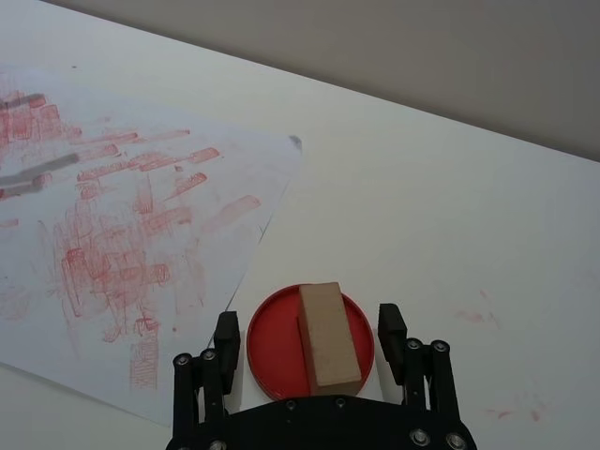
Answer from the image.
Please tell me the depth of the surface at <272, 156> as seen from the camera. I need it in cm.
28.3 cm
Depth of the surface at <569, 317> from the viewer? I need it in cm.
21.8 cm
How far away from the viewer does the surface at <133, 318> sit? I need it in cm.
19.3 cm
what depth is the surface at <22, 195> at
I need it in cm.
23.6 cm
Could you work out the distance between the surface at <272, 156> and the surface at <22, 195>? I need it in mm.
168 mm
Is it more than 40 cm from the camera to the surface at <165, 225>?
No
